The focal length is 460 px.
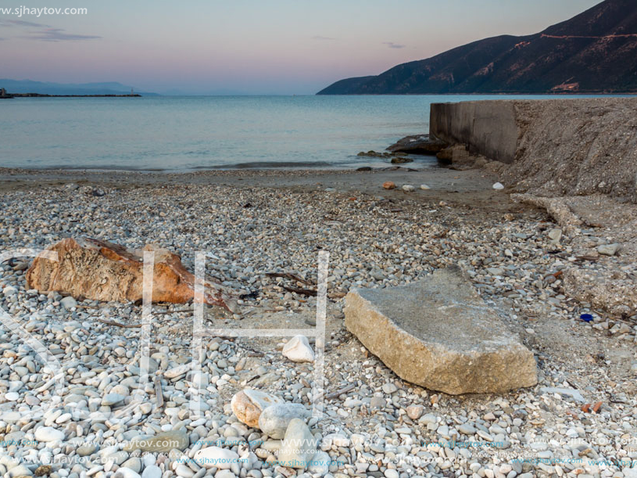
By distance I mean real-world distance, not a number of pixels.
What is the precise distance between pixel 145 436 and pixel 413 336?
5.23 feet

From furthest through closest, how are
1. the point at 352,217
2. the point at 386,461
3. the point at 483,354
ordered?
the point at 352,217, the point at 483,354, the point at 386,461

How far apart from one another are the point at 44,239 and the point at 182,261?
70.0 inches

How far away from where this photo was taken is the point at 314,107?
56.4 meters

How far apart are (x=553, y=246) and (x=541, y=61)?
79523mm

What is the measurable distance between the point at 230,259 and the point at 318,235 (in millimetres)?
1374

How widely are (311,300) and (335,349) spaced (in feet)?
3.01

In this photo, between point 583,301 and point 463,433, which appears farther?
point 583,301

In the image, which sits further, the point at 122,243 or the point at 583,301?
the point at 122,243

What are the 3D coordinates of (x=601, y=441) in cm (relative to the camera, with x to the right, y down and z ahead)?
(150, 107, 239)

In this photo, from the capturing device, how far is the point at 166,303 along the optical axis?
12.9ft

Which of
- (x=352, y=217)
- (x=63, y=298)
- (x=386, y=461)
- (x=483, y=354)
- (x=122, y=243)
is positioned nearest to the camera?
(x=386, y=461)

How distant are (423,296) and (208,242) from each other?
302 cm

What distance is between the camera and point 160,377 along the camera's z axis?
2.92 m

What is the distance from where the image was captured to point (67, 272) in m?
3.98

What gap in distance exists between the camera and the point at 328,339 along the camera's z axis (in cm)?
352

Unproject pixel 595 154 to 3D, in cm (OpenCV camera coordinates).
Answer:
(423, -129, 689)

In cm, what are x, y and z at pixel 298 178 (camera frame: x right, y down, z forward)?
(-51, -152, 1164)

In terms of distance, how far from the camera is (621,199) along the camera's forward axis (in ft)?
19.9

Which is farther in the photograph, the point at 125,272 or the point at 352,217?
the point at 352,217

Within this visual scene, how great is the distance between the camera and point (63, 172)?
42.9 ft

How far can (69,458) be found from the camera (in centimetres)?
222

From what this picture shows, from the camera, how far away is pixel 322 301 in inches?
164
